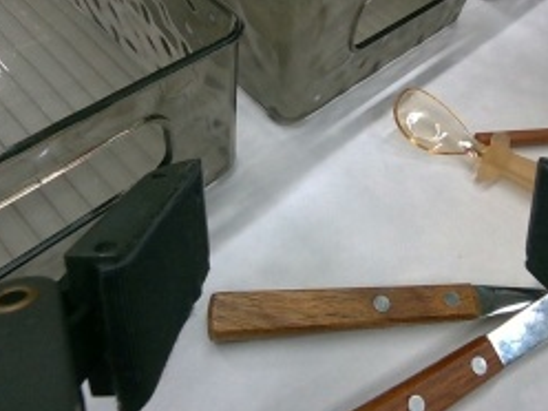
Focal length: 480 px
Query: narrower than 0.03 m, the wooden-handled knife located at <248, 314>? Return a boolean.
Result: true
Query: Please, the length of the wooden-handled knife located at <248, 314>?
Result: about 0.122 m
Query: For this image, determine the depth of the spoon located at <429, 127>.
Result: about 0.245 m
